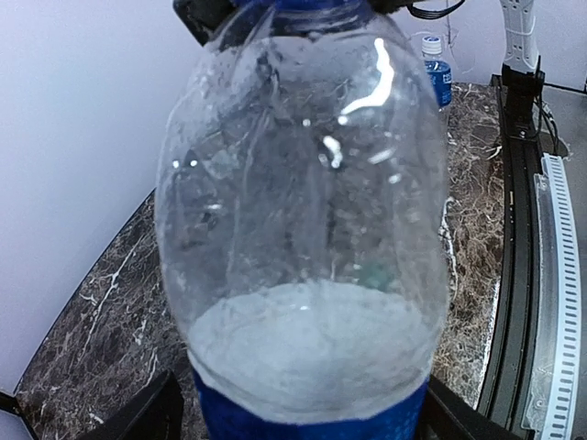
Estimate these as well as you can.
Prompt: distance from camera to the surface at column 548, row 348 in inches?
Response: 10.2

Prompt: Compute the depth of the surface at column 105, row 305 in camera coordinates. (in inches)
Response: 19.5

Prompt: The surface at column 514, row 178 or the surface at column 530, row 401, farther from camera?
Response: surface at column 514, row 178

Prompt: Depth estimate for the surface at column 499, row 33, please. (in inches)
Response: 22.8

